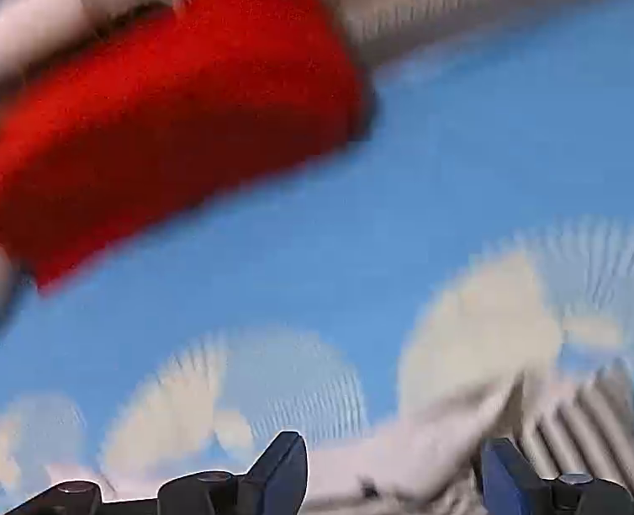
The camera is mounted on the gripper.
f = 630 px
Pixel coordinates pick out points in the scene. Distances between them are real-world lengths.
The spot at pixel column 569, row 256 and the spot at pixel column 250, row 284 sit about 13.9 inches from each other.
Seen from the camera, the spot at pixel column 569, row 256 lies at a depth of 20.6 inches.
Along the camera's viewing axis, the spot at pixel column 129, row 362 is 28.0 inches out.
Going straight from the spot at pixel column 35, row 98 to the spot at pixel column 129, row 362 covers 18.3 inches.
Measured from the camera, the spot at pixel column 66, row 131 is 32.0 inches away.
